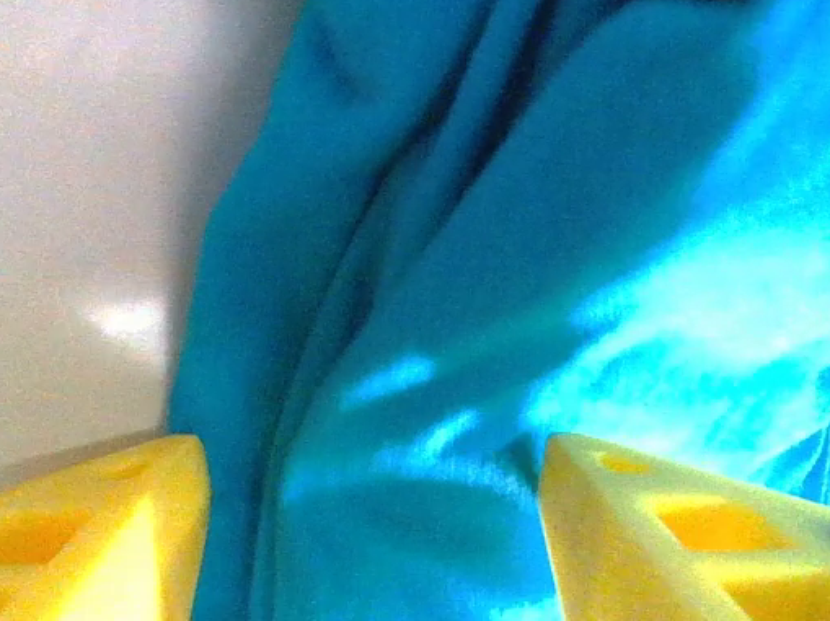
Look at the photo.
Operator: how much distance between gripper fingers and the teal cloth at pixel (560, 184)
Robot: That's about 4.8 cm.
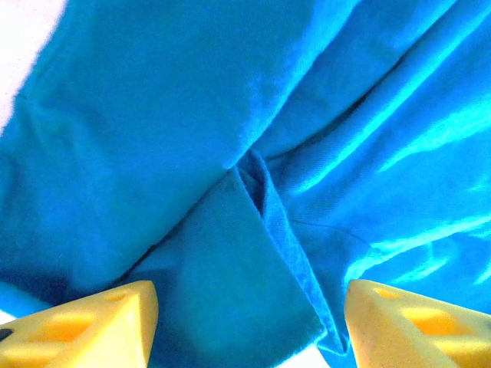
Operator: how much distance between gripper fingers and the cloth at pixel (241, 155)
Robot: That's about 4.4 cm.
